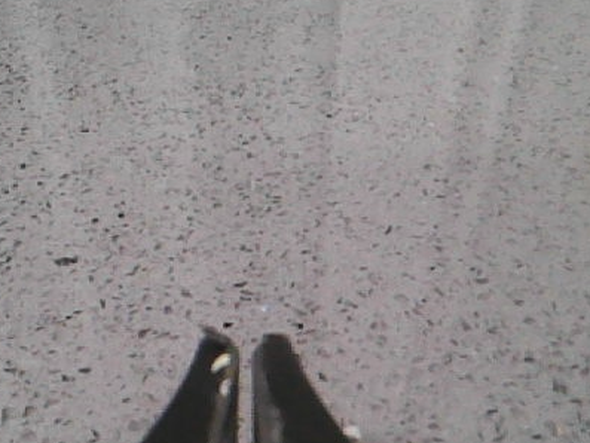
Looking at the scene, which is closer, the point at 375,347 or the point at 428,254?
the point at 375,347

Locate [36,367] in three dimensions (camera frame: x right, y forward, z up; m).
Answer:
(-0.059, 0.164, -0.033)

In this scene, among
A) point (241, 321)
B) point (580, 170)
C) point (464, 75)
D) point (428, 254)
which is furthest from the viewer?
point (464, 75)

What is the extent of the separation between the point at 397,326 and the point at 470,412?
27 millimetres

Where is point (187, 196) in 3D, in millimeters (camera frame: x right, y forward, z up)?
(-32, 214, 7)

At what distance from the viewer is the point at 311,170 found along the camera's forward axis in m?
0.226

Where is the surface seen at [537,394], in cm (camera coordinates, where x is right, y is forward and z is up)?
(5.2, 16.5, -3.7)

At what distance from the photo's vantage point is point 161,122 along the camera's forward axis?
9.65 inches

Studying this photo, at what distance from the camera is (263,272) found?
0.191 m

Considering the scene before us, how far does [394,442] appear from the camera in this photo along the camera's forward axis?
154 mm

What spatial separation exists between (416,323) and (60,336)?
8.5 cm

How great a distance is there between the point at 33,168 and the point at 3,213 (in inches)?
0.87

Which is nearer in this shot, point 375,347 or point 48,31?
point 375,347

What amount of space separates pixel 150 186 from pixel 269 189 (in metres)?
0.036

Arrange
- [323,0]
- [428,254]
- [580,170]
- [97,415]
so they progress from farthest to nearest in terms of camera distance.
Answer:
[323,0]
[580,170]
[428,254]
[97,415]

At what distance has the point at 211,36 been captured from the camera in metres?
0.298

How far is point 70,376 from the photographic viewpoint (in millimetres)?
162

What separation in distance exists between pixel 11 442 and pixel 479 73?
20.7 cm

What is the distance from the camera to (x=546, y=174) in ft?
0.749

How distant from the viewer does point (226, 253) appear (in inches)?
7.70

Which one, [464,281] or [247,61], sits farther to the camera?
[247,61]

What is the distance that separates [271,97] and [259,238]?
78 millimetres

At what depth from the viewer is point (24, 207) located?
0.679ft
